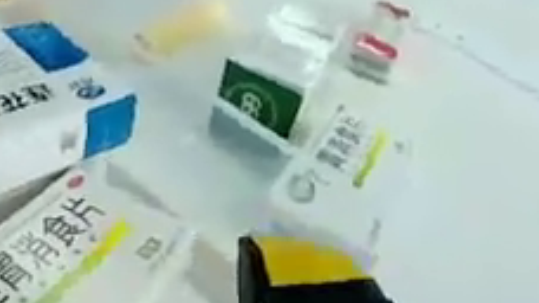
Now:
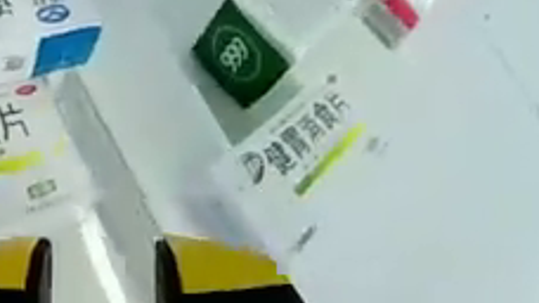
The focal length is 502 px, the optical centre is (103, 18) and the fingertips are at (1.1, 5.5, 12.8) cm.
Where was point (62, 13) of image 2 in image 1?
[99, 90]
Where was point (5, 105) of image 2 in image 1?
[68, 201]
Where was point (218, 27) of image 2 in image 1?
[228, 88]
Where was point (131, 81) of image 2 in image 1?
[167, 159]
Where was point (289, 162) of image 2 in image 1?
[333, 175]
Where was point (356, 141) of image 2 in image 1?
[384, 144]
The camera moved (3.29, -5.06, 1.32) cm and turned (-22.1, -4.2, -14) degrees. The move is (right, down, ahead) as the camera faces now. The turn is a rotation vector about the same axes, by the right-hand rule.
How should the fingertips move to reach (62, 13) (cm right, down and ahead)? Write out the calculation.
In image 1: (99, 90)
Lens distortion: small
With the camera's turn undone = (99, 90) rotated by (22.1, 4.2, 14) degrees = (143, -103)
Disparity in y = -103 − 13 = -116 px
Pixels from centre = -103 − 18 = -121 px
Depth = (focal length × move down − pixels from centre × move ahead) / disparity = (502 × (-5.06) − (-121) × 1.32) / (-116) = (-2540.12 − (-159.72)) / (-116) = -2380.4 / (-116) = 20.5 cm
Right of the camera = (x − centre x) × depth / focal length = (62 − 103) × 20.5 / 502 = -1.7 cm
Down from the camera = (y − centre y) × depth / focal length = (13 − 18) × 20.5 / 502 = -0.2 cm
From the fingertips = (right, down, depth) − fingertips = (-1.7, -0.2, 20.5) − (1.1, 5.5, 12.8) = (-2.8, -5.7, 7.7) cm
Is that point where the fingertips would close? no
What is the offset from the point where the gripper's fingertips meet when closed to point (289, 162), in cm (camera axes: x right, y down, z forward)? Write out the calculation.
In image 1: (333, 175)
Lens distortion: too large to triangulate
Depth by eye ≈ 22.1 cm
Right of the camera ≈ 8.9 cm
Down from the camera ≈ 6.8 cm
From the fingertips = (right, down, depth) − fingertips = (8.9, 6.8, 22.1) − (1.1, 5.5, 12.8) = (7.8, 1.3, 9.3) cm
Is that point where the fingertips would close? no
